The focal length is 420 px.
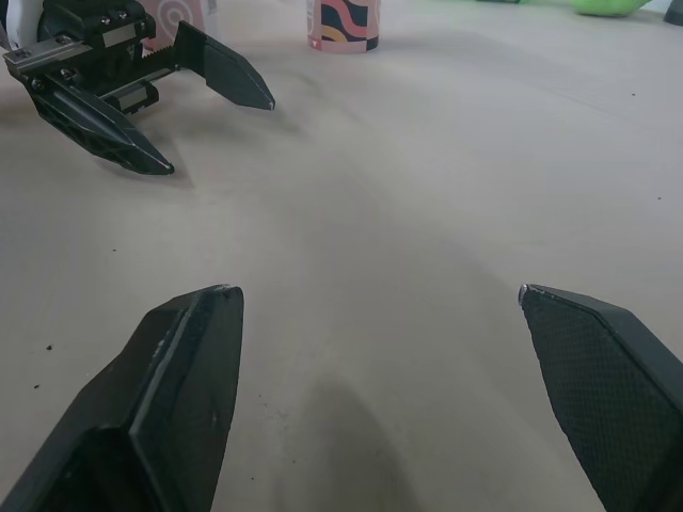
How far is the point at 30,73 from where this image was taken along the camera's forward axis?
187 millimetres

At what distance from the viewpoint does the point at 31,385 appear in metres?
0.117

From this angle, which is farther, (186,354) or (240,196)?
(240,196)

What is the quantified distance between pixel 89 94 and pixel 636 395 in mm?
236

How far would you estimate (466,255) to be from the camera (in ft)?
0.553

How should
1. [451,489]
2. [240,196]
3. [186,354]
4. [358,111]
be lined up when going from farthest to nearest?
[358,111]
[240,196]
[451,489]
[186,354]

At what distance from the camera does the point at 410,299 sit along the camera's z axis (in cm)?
14.9

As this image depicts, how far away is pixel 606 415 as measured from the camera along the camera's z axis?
0.069 metres

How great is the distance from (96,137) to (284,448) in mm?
171

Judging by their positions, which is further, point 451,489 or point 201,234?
point 201,234

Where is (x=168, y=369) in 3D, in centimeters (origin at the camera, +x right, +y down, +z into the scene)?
(-2.6, 1.6, 6.1)

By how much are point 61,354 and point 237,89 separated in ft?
0.605

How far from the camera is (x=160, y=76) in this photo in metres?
0.246

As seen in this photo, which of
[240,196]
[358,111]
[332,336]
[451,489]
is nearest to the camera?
[451,489]

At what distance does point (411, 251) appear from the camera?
0.170 meters

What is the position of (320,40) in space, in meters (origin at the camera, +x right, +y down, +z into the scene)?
(-0.019, -0.190, 0.360)

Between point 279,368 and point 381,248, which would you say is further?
point 381,248

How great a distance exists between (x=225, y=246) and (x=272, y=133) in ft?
0.352

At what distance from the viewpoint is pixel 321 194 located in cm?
20.1

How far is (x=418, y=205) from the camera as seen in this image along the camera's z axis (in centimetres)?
19.5

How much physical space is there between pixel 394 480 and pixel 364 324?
0.162ft

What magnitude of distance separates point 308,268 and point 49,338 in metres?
0.087

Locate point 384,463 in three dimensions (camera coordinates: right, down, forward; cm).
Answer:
(1.1, 5.2, 10.5)
